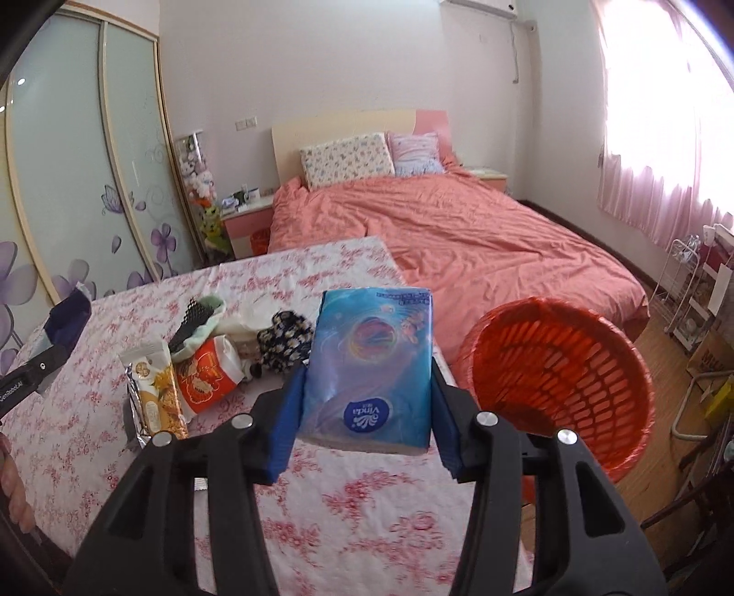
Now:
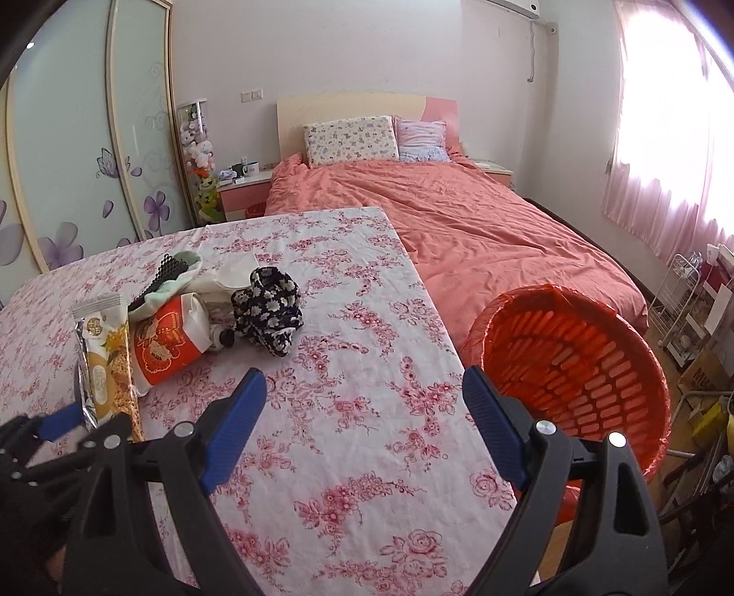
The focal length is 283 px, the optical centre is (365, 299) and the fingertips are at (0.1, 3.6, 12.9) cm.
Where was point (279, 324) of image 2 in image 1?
[299, 357]
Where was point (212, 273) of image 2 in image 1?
[238, 316]
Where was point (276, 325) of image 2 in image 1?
[297, 358]
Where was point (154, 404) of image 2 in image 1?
[198, 429]
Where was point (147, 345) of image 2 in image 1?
[190, 381]
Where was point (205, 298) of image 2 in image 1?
[234, 338]
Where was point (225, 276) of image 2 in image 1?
[249, 319]
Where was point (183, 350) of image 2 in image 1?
[222, 383]
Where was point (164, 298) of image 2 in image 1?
[200, 341]
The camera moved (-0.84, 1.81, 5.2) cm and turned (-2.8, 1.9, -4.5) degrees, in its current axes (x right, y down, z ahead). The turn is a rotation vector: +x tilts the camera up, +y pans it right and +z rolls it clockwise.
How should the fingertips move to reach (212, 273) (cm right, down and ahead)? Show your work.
Match in image 1: (238, 316)
Lens distortion: too large to triangulate
Estimated depth ≈ 24.3 cm
Right of the camera ≈ -14.7 cm
Down from the camera ≈ -2.5 cm
Offset = (right, down, depth) - fingertips = (-14.7, -2.5, 24.3) - (0.1, 3.6, 12.9) = (-14.8, -6.1, 11.4) cm
Between the fingers? no
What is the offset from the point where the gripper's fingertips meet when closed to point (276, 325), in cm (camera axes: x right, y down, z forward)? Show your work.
Match in image 1: (297, 358)
Lens distortion: too large to triangulate
Estimated depth ≈ 21.4 cm
Right of the camera ≈ -7.0 cm
Down from the camera ≈ 2.0 cm
Offset = (right, down, depth) - fingertips = (-7.0, 2.0, 21.4) - (0.1, 3.6, 12.9) = (-7.1, -1.6, 8.5) cm
Between the fingers? no
